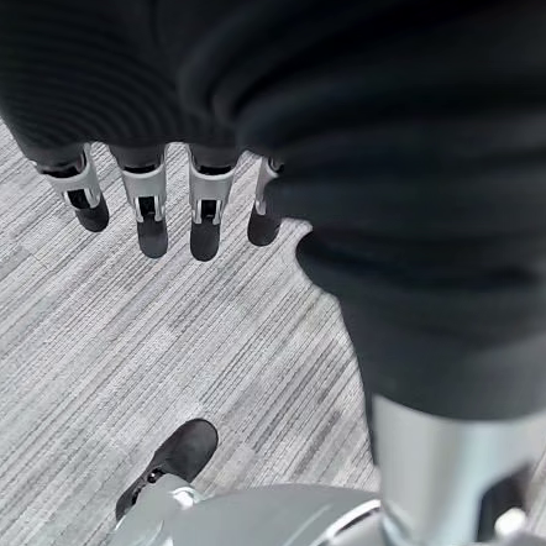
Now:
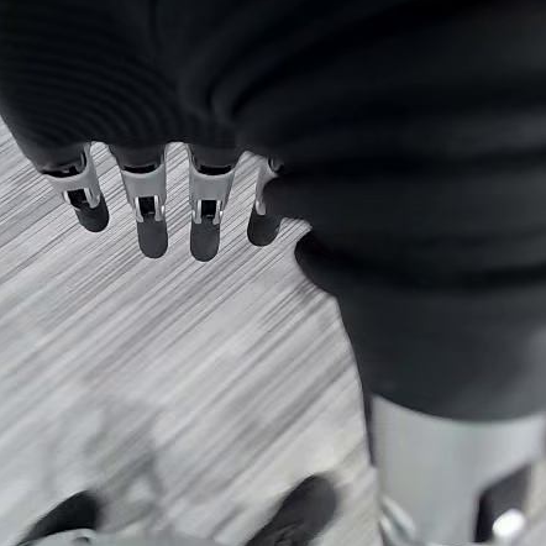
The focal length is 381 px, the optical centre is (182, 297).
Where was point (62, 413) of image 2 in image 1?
[153, 354]
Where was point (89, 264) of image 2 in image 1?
hidden
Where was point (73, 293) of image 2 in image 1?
[143, 251]
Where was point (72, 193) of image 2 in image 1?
on the gripper
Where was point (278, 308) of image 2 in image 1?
hidden
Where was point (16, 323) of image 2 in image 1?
[97, 282]
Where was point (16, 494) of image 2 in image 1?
[125, 430]
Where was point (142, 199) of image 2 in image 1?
on the gripper
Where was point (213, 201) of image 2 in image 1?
on the gripper
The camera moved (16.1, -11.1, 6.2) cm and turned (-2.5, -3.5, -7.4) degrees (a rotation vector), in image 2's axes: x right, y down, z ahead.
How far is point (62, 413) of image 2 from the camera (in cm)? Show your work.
Match in image 1: (153, 354)
Lens distortion: small
With the camera's turn undone = (153, 354) rotated by (2.5, 3.5, 7.4) degrees = (170, 334)
Shift in x = 170 - 62 = 108 px
Pixels from centre = 170 - 182 = -12 px
Depth = (focal length · move right - pixels from centre · move ahead) / shift = (381 · 16.1 - (-12) · 6.2) / 108 = (6134.1 - (-74.4)) / 108 = 6208.5 / 108 = 57.5 cm
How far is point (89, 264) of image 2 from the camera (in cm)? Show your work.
Match in image 1: hidden, so can't triangulate
Estimated depth ≈ 63.1 cm
